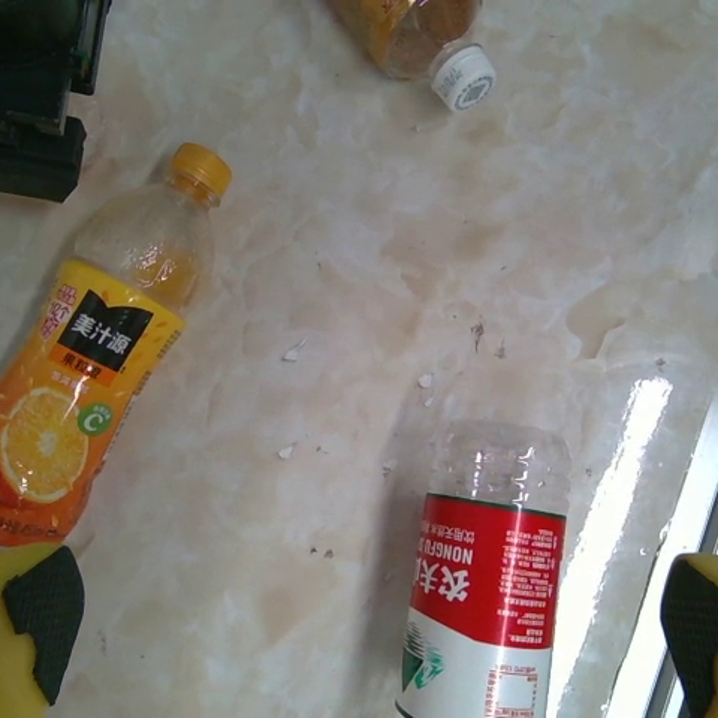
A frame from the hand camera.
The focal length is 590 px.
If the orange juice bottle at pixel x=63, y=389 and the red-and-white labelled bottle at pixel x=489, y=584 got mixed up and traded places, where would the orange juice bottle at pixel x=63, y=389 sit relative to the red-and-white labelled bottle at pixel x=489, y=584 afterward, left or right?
right
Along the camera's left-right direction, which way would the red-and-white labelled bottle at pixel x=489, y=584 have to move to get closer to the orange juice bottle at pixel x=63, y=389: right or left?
left
